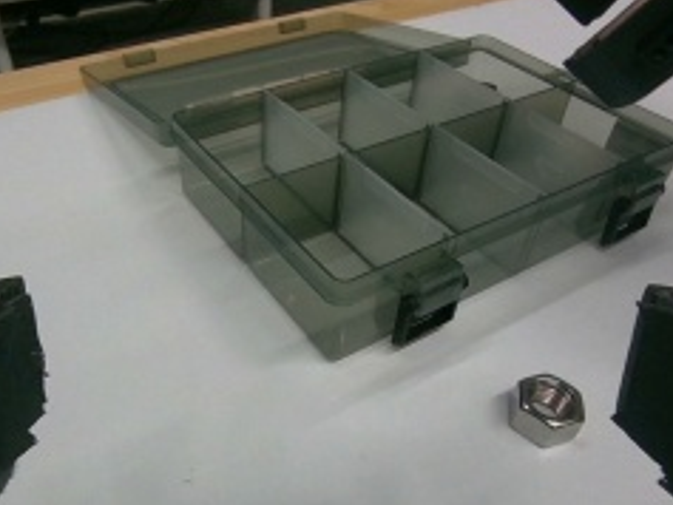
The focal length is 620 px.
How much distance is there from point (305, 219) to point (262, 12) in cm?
171.8

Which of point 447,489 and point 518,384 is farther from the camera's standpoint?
point 518,384

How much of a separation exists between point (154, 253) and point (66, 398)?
0.080 metres

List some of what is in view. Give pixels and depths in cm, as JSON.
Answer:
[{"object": "nut", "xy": [546, 409], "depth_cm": 20.4}]

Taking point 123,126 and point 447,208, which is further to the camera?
point 123,126

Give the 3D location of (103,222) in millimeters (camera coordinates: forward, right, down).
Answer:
(275, -107, -14)

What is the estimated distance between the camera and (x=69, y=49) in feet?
5.864

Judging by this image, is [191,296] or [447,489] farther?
[191,296]

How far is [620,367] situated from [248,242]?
0.486 ft

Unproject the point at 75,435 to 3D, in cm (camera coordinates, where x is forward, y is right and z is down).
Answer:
(19.1, -8.5, 6.0)

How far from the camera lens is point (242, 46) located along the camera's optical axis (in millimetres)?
429

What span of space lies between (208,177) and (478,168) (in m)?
0.113

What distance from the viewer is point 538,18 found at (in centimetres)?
50.8

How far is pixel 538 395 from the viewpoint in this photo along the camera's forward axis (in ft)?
0.682

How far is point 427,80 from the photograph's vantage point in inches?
13.41

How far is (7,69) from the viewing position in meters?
1.483

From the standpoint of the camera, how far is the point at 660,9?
0.605ft

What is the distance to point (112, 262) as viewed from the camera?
10.07 inches
